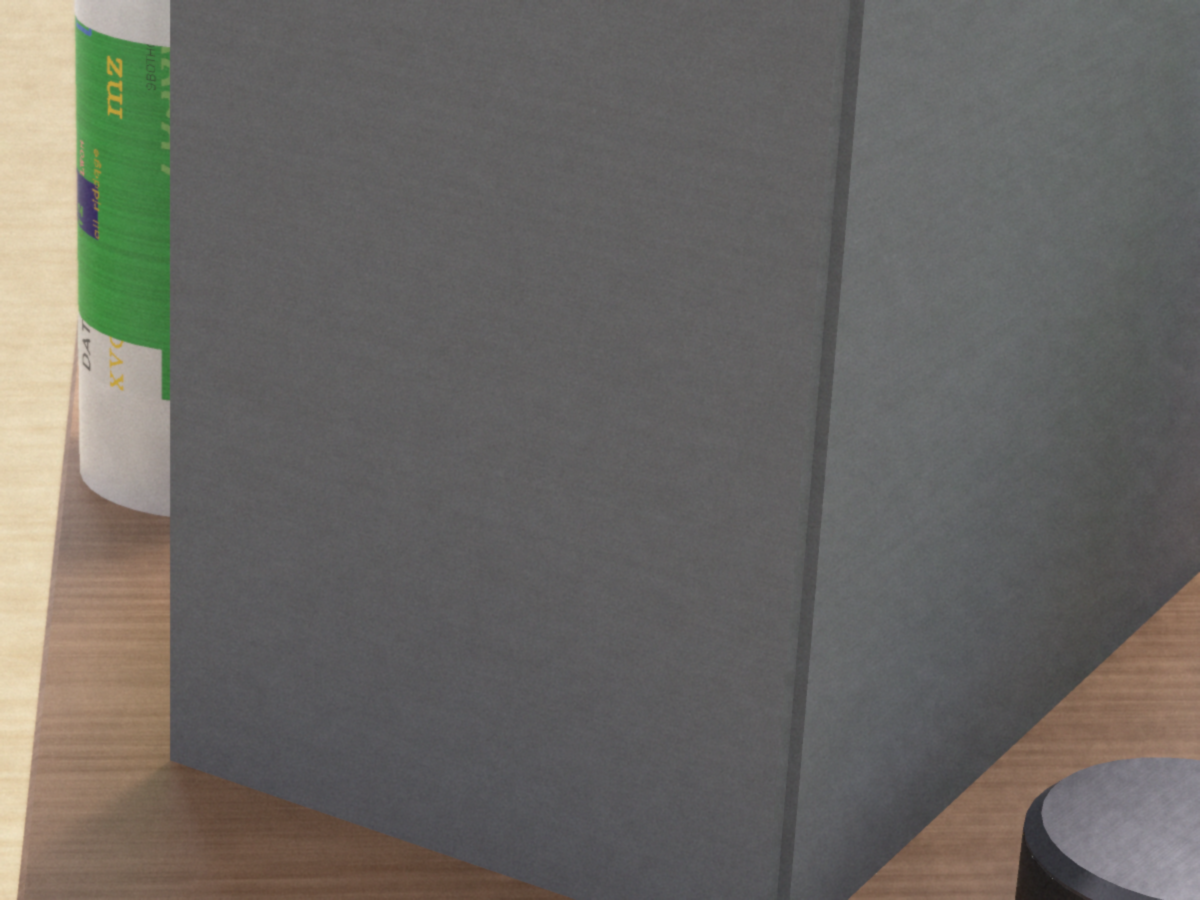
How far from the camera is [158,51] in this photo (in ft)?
3.155

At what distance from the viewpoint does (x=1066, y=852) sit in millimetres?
769

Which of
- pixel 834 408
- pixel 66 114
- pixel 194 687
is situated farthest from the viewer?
pixel 66 114

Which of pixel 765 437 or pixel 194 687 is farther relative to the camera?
pixel 194 687

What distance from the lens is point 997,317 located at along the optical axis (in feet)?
2.654

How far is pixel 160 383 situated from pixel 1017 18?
1.124 ft

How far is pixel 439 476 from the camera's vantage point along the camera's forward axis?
0.787m

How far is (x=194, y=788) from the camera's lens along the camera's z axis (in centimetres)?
85.0

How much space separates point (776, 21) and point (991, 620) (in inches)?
8.73

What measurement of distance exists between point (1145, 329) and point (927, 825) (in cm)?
16.5

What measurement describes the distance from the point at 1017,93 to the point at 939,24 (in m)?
0.059

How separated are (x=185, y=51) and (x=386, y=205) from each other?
67 mm

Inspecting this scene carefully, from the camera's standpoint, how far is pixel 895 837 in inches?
32.76

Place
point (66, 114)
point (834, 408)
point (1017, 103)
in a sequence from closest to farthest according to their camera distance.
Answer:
1. point (834, 408)
2. point (1017, 103)
3. point (66, 114)

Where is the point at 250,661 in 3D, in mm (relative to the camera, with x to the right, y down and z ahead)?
(-92, 56, 838)

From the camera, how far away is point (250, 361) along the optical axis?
0.807 metres

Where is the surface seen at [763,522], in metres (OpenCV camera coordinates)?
(0.038, 0.017, 0.742)

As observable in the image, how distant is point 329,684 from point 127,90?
9.31 inches

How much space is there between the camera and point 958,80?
29.54 inches

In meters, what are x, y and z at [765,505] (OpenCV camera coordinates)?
(0.039, 0.013, 0.740)

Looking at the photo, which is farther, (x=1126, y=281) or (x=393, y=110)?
(x=1126, y=281)

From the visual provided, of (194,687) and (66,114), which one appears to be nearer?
(194,687)

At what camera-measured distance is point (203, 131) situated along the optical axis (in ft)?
2.599
